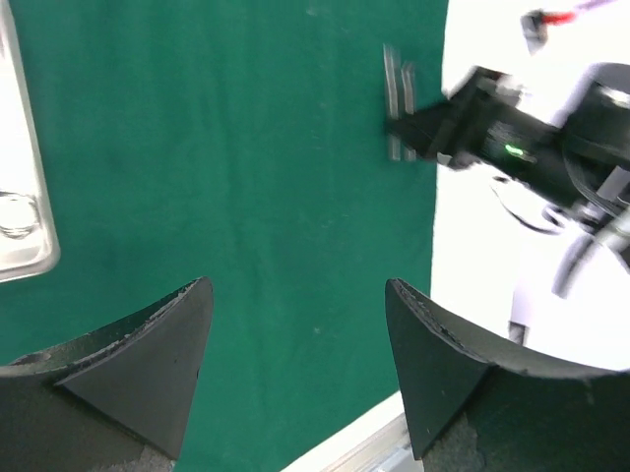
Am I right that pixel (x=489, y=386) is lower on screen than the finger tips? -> yes
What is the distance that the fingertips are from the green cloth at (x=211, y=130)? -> roughly 218 mm
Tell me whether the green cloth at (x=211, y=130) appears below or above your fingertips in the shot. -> above
